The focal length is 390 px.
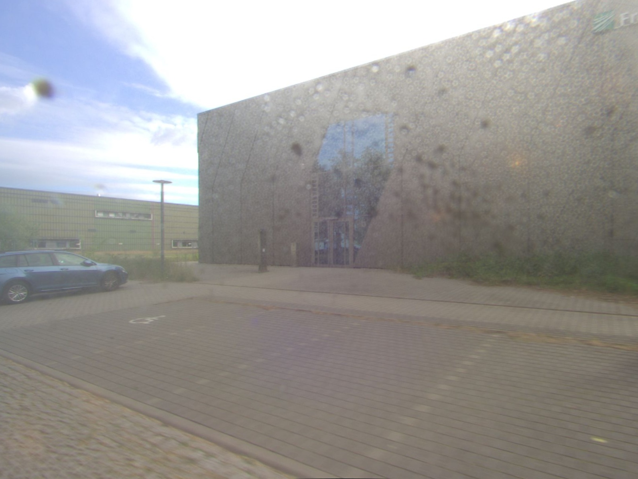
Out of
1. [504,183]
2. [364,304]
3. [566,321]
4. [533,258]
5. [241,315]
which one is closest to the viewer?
[566,321]

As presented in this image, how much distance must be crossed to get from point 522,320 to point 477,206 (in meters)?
9.81

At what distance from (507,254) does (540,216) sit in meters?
1.86

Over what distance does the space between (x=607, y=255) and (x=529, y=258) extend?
212cm

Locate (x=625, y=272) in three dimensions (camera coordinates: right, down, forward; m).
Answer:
(8.66, 0.90, 10.57)

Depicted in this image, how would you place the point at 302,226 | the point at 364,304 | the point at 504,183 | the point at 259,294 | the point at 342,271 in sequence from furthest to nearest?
1. the point at 302,226
2. the point at 342,271
3. the point at 504,183
4. the point at 259,294
5. the point at 364,304

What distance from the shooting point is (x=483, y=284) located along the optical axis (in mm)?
12175

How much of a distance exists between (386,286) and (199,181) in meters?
18.6

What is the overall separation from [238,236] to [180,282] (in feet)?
31.3

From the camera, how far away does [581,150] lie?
14.1m

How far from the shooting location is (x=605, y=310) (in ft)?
26.5

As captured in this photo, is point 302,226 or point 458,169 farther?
point 302,226

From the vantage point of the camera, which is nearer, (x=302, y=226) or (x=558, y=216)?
(x=558, y=216)

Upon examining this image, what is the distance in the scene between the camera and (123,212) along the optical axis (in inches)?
3096

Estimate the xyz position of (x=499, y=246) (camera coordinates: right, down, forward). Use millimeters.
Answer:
(7445, 276, 15738)

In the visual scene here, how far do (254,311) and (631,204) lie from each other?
13393 millimetres

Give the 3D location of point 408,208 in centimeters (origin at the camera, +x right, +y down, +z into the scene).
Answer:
(421, -139, 1825)

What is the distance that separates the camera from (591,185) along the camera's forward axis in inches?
546

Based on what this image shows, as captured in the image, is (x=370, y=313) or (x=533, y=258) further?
(x=533, y=258)

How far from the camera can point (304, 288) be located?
12989 mm

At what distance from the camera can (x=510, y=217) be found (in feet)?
50.9

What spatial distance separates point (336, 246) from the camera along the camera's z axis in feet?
79.9

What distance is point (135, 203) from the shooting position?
79.8 meters
